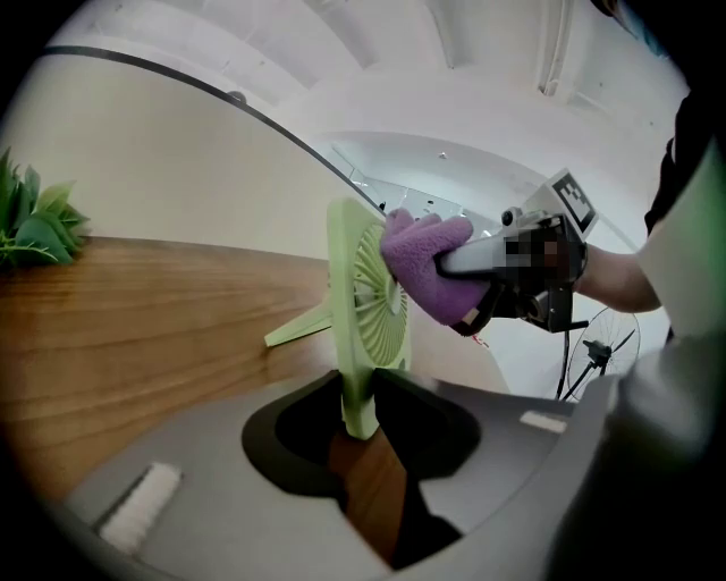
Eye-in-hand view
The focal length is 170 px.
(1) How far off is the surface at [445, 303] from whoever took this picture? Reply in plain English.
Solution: 14.3 cm from the camera.
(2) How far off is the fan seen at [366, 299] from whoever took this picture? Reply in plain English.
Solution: 10.9 cm from the camera.
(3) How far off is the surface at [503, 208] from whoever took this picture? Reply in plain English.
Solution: 256.6 cm from the camera.
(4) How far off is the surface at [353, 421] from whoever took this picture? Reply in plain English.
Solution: 9.7 cm from the camera.
